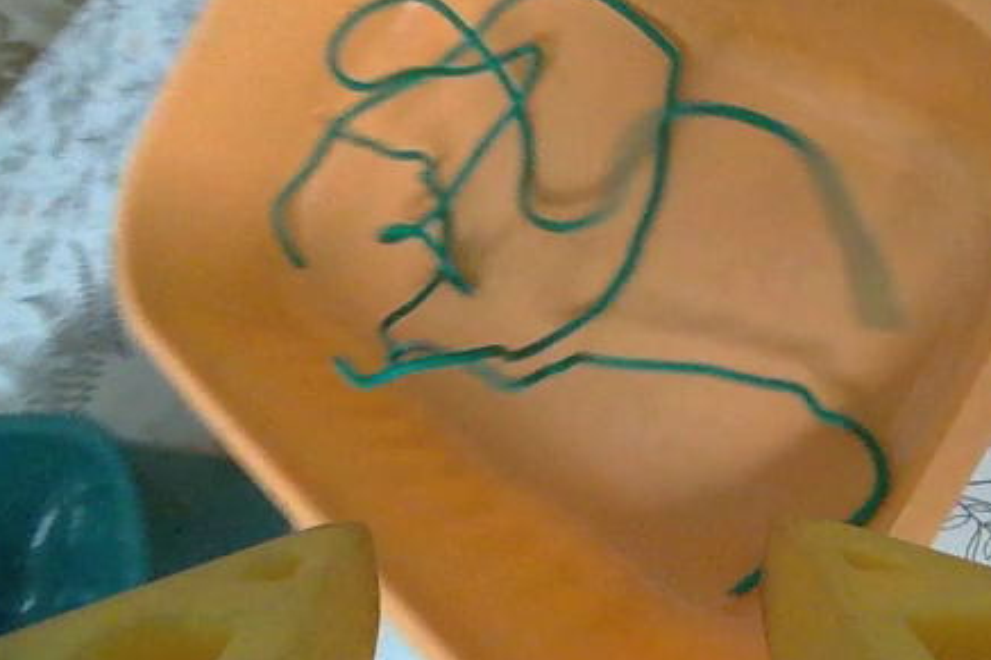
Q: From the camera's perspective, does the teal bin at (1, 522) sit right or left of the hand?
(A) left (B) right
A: (A)
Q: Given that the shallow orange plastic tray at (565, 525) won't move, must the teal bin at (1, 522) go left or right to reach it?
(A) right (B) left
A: (A)
